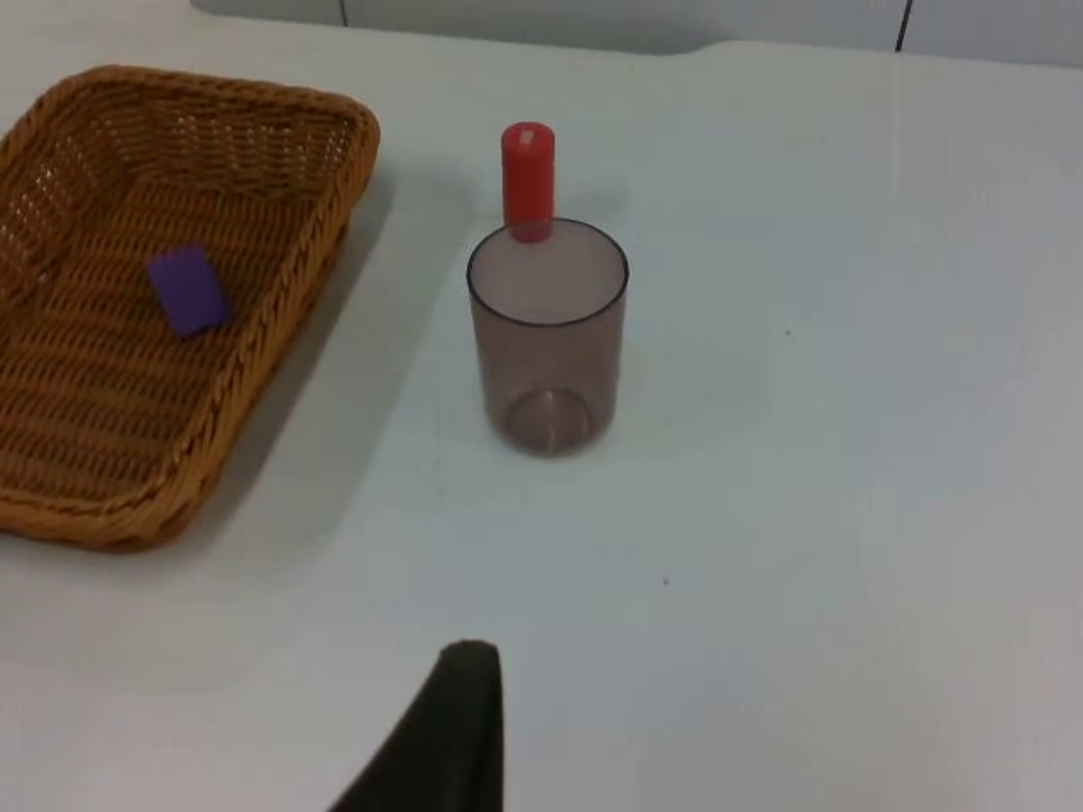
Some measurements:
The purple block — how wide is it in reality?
1.3 inches
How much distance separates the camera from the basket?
19.1 inches
